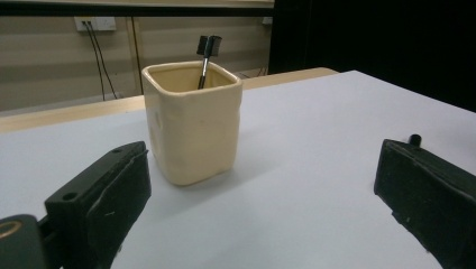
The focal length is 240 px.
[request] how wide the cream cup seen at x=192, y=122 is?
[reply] about 9.5 cm
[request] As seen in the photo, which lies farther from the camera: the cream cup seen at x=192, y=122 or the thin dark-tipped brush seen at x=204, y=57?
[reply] the thin dark-tipped brush
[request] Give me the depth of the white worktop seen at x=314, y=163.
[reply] about 31.2 cm
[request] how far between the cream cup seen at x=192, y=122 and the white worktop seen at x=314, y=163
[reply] about 17.5 cm
